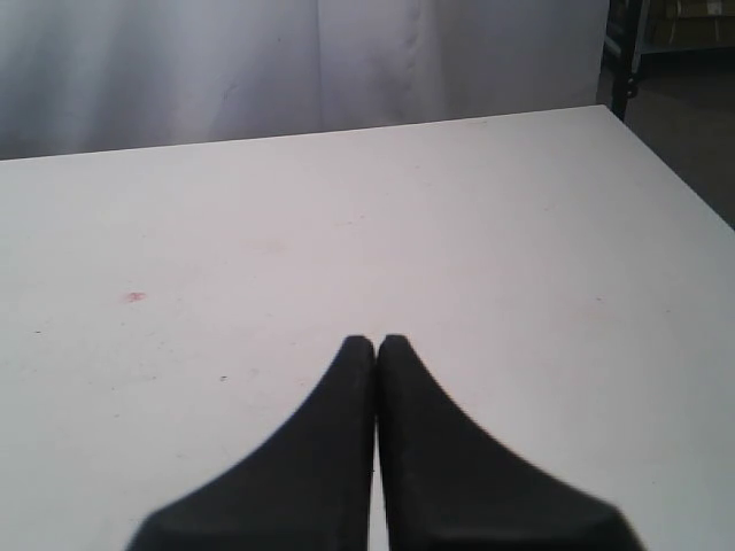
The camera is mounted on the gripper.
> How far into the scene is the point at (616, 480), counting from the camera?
29.1cm
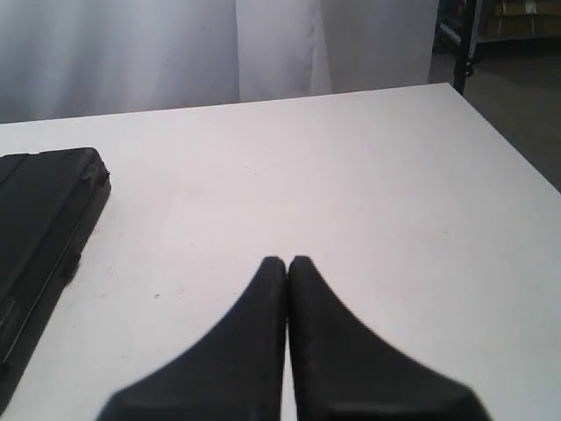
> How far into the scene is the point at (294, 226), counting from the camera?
42.0cm
